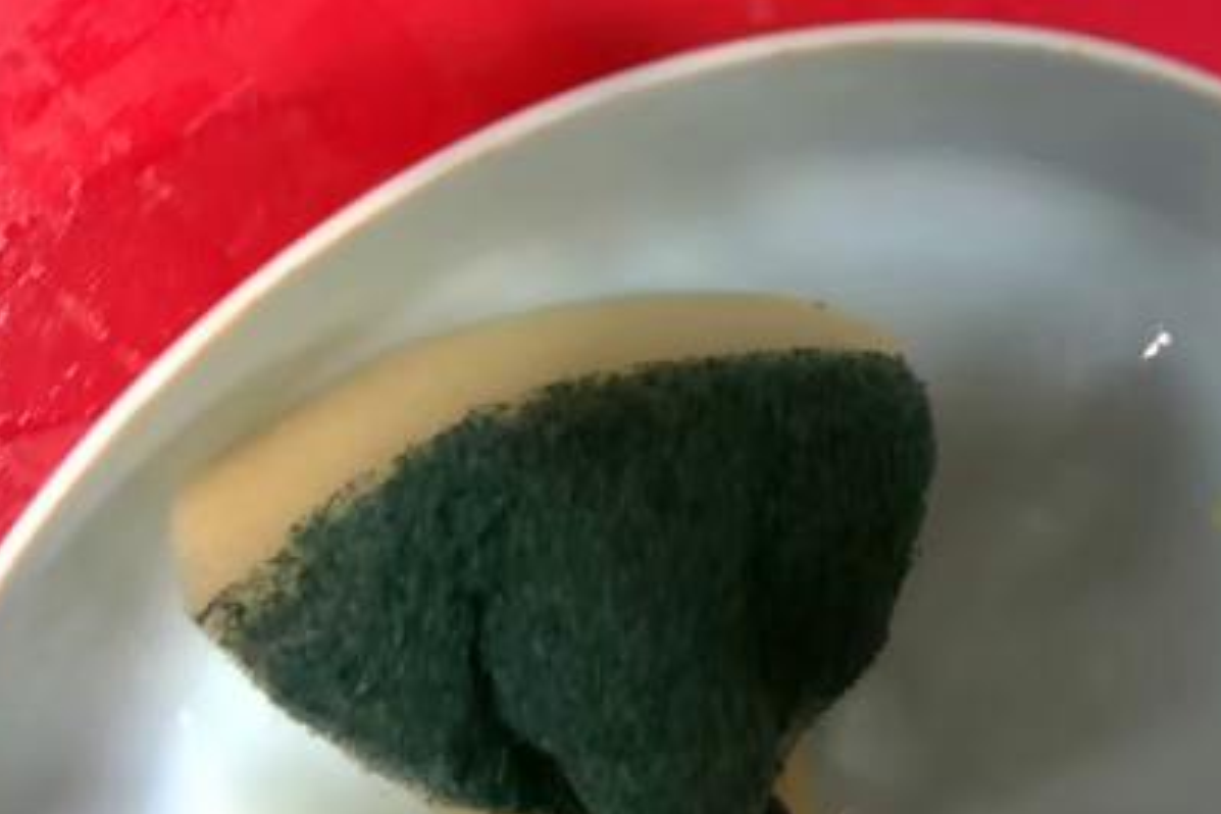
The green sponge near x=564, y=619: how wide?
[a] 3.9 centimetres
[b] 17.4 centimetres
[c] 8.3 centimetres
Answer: [a] 3.9 centimetres
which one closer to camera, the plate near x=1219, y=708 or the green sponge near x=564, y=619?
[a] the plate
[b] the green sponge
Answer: [b] the green sponge
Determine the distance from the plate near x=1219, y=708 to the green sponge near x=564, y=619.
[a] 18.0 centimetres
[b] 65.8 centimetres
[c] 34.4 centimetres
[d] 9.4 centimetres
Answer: [d] 9.4 centimetres
